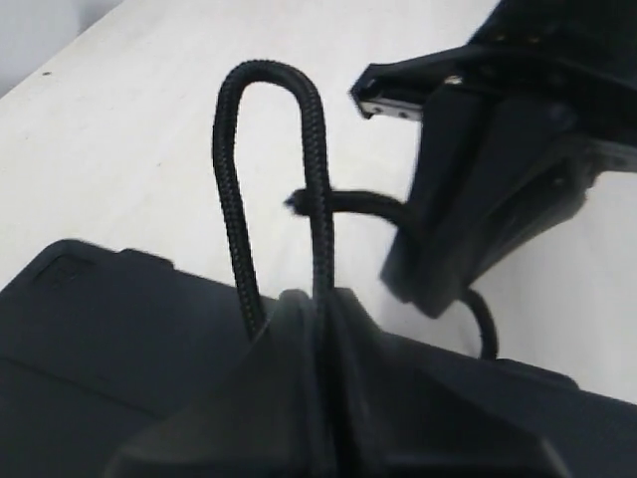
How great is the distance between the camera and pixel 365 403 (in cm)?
6.7

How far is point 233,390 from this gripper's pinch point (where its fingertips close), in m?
0.049

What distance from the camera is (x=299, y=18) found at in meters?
0.568

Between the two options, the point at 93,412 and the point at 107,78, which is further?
the point at 107,78

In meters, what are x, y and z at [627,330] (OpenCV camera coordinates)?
(0.170, 0.062, 0.271)

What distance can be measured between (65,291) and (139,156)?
178 mm

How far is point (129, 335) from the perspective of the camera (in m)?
0.196

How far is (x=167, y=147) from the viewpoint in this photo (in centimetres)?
38.0

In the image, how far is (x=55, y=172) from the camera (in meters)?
0.355

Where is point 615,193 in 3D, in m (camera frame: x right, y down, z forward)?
(0.215, -0.016, 0.355)

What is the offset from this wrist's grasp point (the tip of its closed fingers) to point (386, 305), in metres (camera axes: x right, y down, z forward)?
(0.038, 0.018, 0.158)

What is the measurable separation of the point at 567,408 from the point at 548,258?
0.490ft

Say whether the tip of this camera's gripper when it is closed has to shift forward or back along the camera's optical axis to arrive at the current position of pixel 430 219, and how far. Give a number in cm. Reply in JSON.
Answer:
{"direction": "forward", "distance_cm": 3.7}

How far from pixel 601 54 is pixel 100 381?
196 millimetres

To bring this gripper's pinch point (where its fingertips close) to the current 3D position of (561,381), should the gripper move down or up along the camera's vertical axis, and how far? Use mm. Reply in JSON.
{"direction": "down", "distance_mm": 31}

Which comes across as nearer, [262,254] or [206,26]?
[262,254]

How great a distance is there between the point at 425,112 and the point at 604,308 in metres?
0.192

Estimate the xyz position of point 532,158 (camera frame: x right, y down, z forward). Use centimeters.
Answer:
(6.3, -1.7, 14.3)

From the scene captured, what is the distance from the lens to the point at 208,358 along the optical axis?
0.619ft

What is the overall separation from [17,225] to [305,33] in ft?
1.155

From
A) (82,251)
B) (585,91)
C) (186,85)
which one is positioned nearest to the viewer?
(585,91)

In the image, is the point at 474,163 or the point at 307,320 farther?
the point at 474,163

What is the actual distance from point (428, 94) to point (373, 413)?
5.59 inches

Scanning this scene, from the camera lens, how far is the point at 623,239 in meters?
0.322

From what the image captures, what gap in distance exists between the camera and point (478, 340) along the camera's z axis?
263mm

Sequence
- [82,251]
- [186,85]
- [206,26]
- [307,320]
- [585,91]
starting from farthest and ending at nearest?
[206,26] → [186,85] → [82,251] → [585,91] → [307,320]

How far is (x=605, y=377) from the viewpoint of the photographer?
0.249 m
